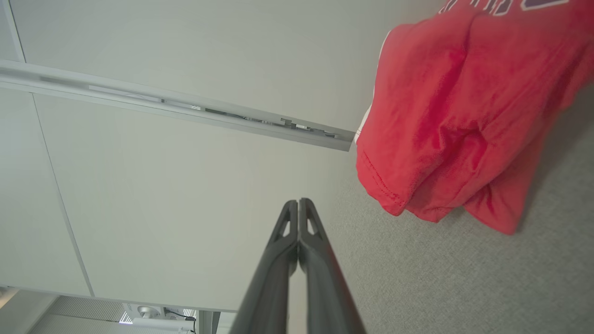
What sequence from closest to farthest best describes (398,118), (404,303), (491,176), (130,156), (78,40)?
1. (491,176)
2. (398,118)
3. (404,303)
4. (78,40)
5. (130,156)

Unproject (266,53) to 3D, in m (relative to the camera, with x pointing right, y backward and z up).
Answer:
(-0.086, -0.646, 0.373)

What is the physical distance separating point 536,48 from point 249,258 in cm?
102.5

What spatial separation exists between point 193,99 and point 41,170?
0.62 metres

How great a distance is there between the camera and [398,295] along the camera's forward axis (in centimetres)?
23.6

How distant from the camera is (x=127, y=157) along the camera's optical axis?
0.76 m

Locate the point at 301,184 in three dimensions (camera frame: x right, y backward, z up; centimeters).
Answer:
(1.7, -84.9, -0.1)

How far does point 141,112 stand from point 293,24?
528mm

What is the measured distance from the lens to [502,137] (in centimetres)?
12.2

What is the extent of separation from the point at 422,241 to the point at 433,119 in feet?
0.39

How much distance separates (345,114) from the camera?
74.3cm

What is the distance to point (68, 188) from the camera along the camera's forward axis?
80.8 centimetres

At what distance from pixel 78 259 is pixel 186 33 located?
104.7 centimetres

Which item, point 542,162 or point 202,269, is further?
point 202,269

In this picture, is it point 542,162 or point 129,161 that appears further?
point 129,161

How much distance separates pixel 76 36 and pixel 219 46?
15.39 inches

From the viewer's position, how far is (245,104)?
28.08 inches

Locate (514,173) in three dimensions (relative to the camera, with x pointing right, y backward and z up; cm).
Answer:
(13.6, -13.8, 0.7)

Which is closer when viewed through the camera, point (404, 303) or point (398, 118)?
point (398, 118)

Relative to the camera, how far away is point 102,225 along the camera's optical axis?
888 millimetres

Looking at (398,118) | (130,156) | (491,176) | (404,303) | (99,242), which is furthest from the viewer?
(99,242)

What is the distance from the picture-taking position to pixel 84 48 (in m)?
0.61

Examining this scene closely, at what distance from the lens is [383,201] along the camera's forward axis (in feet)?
0.63
